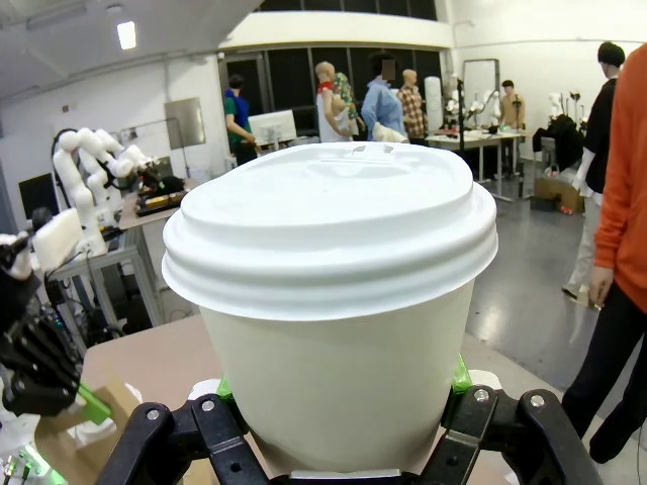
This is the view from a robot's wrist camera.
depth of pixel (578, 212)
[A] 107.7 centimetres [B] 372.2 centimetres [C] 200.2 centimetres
B
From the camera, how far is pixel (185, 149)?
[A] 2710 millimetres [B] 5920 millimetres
B
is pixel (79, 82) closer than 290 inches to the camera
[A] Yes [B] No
A
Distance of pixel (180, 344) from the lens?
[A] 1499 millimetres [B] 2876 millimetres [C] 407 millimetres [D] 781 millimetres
D
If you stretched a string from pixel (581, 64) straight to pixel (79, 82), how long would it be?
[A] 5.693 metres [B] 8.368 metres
B
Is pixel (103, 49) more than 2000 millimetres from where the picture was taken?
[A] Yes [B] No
A
